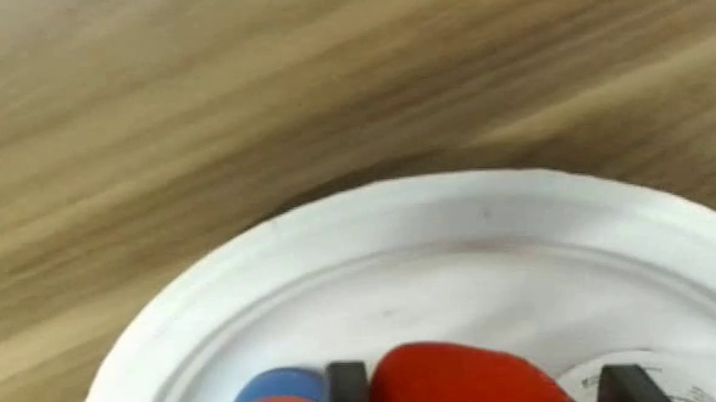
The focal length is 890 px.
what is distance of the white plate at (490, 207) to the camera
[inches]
roughly 8 inches
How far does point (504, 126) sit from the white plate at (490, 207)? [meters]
roughly 0.02 meters
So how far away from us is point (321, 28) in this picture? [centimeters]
roughly 19 centimeters
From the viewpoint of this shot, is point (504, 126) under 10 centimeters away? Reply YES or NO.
NO
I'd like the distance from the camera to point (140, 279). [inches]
roughly 9 inches
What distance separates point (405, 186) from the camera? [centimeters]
roughly 19 centimeters
